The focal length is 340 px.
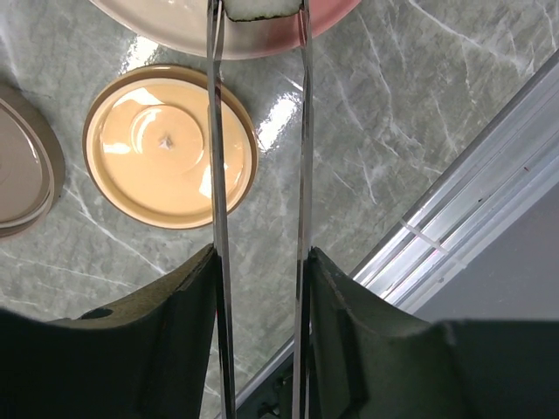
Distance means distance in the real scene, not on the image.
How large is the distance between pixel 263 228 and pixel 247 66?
0.406 ft

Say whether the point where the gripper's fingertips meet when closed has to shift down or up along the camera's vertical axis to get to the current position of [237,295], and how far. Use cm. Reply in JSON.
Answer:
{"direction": "down", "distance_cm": 5.9}

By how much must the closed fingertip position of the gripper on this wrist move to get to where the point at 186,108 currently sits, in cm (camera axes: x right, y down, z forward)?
(-5.1, -8.2, 6.4)

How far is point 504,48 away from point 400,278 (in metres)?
0.205

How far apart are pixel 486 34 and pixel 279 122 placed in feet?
0.486

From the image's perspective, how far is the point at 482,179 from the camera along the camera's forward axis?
281mm

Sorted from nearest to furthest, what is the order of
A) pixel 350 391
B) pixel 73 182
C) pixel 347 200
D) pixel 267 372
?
pixel 350 391 → pixel 73 182 → pixel 347 200 → pixel 267 372

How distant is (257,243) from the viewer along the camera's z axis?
287 mm

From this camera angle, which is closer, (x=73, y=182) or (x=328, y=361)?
(x=328, y=361)

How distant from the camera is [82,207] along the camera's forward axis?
0.250 meters

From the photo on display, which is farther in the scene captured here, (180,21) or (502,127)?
(502,127)

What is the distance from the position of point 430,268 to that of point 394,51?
201 mm

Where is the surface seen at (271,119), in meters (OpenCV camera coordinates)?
(-0.005, -0.064, 0.235)

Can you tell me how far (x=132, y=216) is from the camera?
0.242m

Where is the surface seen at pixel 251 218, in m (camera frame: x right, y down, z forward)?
(-0.021, 0.006, 0.274)

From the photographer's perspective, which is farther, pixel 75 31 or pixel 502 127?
pixel 502 127

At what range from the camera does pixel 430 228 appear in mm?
301

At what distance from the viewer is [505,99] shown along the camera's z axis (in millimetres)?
249

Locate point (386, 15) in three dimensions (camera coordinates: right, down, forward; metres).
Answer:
(0.067, -0.122, 0.211)

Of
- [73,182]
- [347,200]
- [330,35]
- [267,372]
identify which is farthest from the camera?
[267,372]

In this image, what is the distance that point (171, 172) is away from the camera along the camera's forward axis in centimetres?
23.3

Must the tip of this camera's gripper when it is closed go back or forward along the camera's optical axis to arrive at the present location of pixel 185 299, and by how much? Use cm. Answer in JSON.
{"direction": "back", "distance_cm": 6.1}

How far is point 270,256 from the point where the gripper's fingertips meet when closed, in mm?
148

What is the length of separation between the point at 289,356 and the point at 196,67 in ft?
0.973

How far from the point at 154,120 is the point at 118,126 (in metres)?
0.023

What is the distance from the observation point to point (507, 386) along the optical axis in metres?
0.030

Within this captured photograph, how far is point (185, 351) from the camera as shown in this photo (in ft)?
0.289
